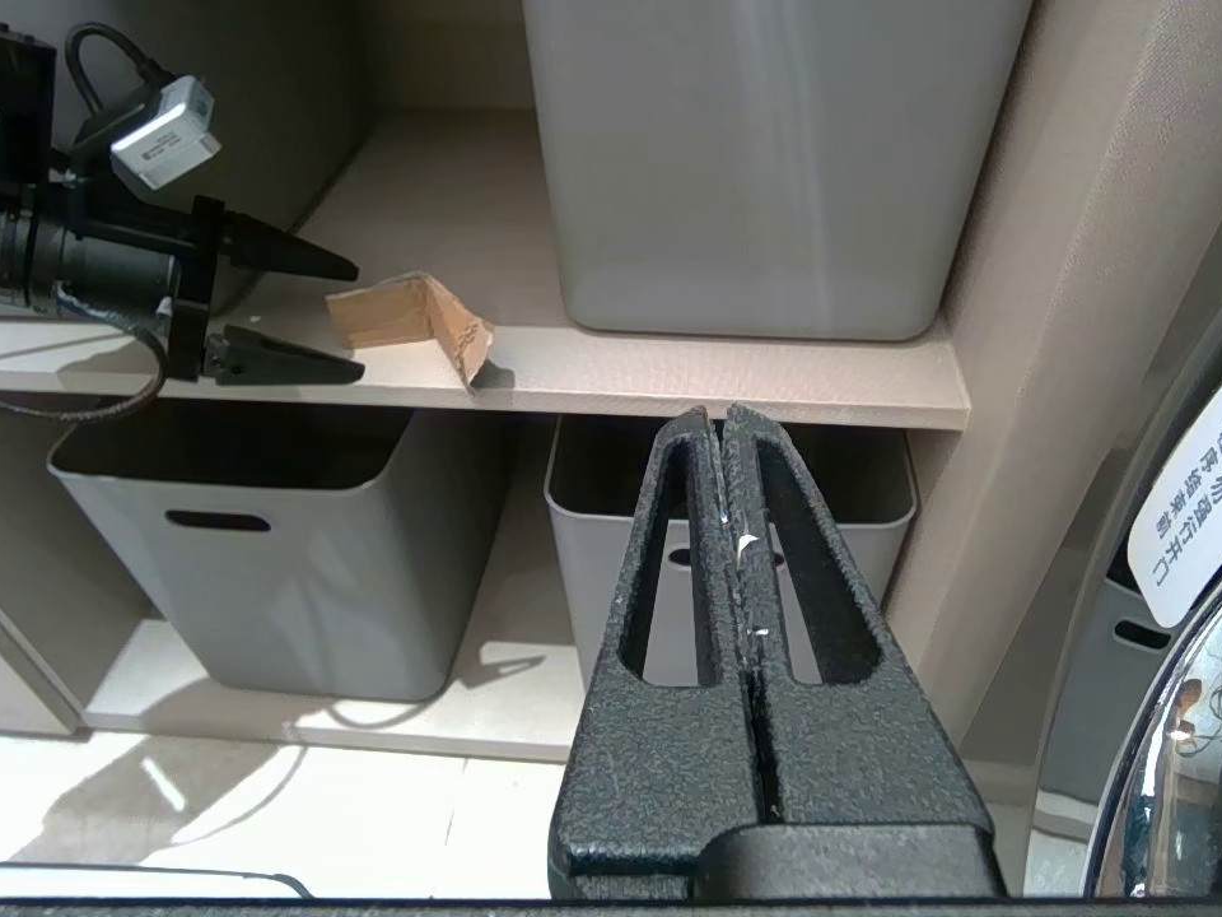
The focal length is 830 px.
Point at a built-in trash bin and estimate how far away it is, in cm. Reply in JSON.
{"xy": [294, 517], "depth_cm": 59.3}
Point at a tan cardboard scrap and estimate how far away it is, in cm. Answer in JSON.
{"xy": [407, 310], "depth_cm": 52.0}
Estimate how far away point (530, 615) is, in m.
0.847
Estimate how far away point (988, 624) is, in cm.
52.3
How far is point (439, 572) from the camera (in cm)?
71.9
